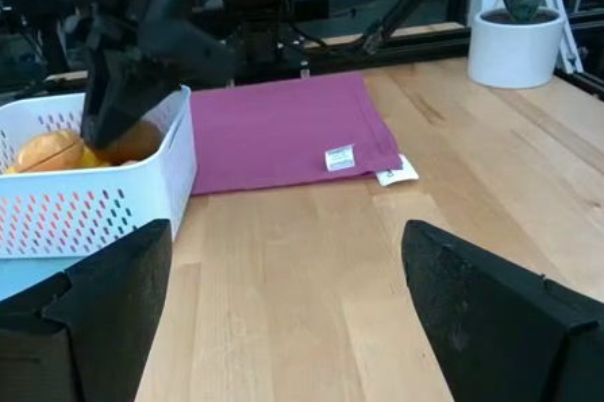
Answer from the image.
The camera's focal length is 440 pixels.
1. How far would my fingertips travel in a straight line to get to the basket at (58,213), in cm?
The gap between the jaw tips and the basket is about 25.0 cm.
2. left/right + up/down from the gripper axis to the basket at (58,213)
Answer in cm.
The sideways and vertical offset from the gripper's axis to the basket at (58,213) is 14.7 cm to the left and 8.5 cm down.
